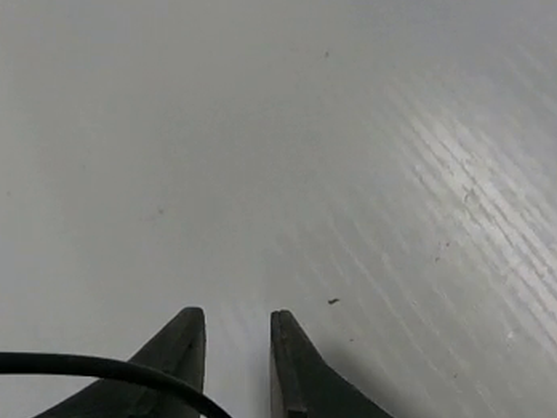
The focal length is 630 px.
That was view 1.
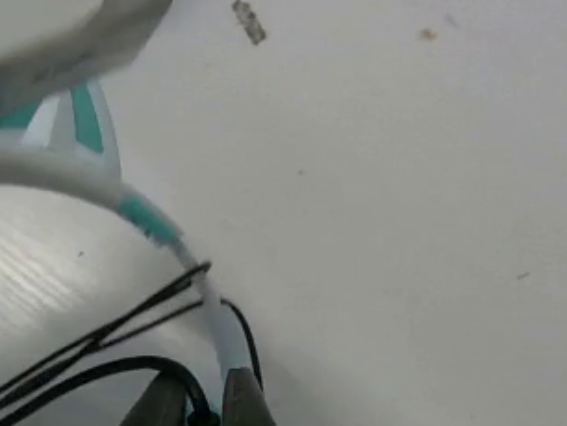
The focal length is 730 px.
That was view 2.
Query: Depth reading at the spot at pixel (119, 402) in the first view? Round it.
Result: 9 centimeters.
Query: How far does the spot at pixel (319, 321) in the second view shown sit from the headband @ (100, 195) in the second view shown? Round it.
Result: 15 centimeters.
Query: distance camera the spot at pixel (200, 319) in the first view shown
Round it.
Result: 14 centimeters.
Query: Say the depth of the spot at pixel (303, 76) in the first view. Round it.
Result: 19 centimeters.
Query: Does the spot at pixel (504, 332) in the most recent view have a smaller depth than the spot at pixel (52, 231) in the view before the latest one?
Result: No.
